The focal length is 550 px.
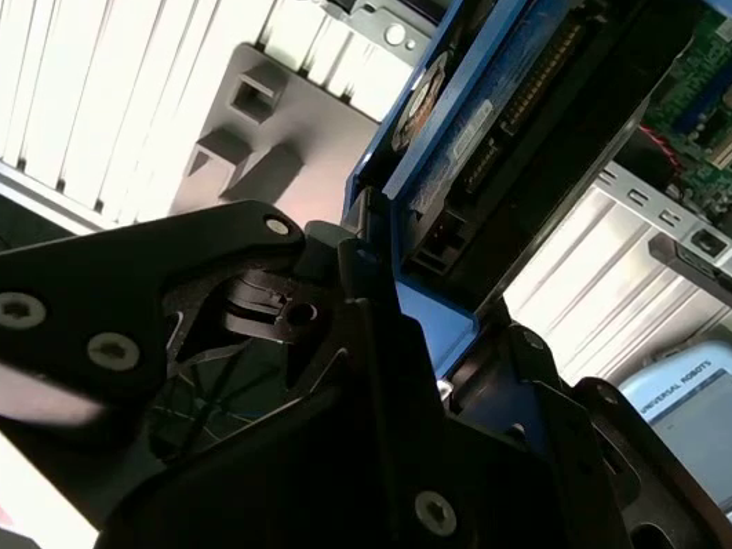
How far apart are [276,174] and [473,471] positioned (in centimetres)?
38.1

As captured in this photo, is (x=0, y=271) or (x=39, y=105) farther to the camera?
(x=39, y=105)

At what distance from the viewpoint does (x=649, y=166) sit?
0.288m

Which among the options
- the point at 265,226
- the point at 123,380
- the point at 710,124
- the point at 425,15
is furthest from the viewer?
the point at 710,124

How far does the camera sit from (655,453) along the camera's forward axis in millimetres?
108

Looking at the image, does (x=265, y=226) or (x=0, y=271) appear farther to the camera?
(x=265, y=226)

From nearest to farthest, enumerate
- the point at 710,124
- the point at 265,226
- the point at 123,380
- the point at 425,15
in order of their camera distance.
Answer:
the point at 123,380 < the point at 265,226 < the point at 425,15 < the point at 710,124

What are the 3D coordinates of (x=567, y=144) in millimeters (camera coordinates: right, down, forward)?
(44, -28, 118)

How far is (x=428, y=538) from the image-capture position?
6.2 cm

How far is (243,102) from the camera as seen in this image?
429 millimetres

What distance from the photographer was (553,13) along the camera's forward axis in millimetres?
116

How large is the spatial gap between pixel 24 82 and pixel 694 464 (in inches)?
29.36

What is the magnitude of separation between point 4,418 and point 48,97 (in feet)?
1.692

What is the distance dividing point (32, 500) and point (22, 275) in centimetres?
2.9

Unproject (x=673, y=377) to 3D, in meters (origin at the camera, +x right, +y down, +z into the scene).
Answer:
(0.288, 0.096, 0.502)

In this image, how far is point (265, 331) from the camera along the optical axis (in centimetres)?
11.0

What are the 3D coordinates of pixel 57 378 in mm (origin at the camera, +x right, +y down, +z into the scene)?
(-36, 12, 63)

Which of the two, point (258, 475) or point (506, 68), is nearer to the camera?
point (258, 475)

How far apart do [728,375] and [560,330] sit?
0.156 m

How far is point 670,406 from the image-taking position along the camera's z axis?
519 mm

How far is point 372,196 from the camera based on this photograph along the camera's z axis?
0.506 feet

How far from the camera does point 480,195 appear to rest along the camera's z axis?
126mm

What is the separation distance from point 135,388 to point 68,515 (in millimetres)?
15
